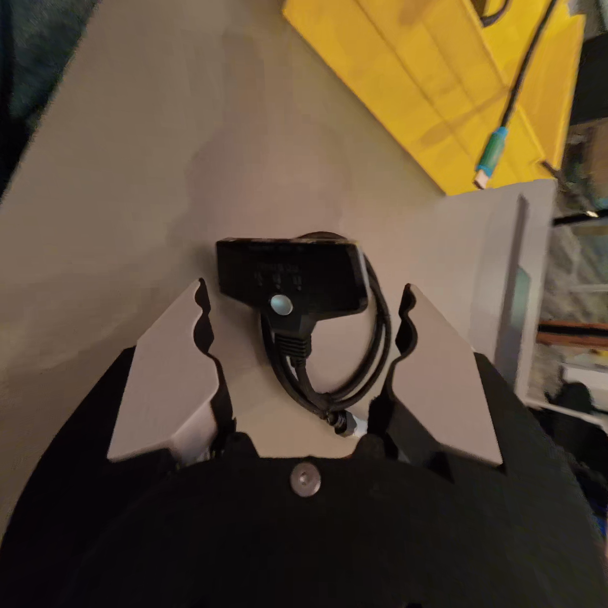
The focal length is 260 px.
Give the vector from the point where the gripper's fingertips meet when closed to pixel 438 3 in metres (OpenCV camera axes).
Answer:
(0.084, -0.175, 0.009)

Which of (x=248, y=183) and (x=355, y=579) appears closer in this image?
(x=355, y=579)

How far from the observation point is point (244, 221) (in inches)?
7.48

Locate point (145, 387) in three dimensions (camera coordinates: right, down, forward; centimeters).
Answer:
(-4.4, 2.3, 7.1)

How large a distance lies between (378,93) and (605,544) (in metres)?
1.989

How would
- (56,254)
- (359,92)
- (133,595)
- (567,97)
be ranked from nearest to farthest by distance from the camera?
(133,595), (56,254), (359,92), (567,97)

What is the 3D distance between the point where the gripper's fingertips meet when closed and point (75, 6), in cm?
22.0

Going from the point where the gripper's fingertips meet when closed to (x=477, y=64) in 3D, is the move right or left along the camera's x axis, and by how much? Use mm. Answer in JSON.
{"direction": "right", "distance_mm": 126}

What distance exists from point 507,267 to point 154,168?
0.542 metres

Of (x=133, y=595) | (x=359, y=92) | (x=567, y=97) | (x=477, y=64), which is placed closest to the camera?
(x=133, y=595)

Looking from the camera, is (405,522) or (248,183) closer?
(405,522)

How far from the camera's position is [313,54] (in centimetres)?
22.0

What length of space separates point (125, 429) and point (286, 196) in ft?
0.628

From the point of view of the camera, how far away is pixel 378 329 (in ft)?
0.866

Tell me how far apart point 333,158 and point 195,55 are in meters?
0.123

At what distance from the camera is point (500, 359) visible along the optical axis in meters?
0.446

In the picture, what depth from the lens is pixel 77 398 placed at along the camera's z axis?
14.0 centimetres

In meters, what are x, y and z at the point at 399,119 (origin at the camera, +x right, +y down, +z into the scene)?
(0.094, -0.181, 0.251)

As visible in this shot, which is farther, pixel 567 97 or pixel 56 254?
pixel 567 97

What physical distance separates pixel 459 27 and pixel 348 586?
10.92 inches

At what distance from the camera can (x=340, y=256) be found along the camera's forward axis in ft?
0.415

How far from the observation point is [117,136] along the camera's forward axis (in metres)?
0.148

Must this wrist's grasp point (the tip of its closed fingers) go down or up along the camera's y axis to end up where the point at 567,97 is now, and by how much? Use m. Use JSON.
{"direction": "up", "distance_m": 0.203}

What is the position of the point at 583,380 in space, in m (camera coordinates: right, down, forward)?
(3.162, 0.869, 2.886)

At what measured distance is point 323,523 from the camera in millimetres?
44

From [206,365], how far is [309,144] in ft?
0.701

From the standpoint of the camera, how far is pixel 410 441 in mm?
67
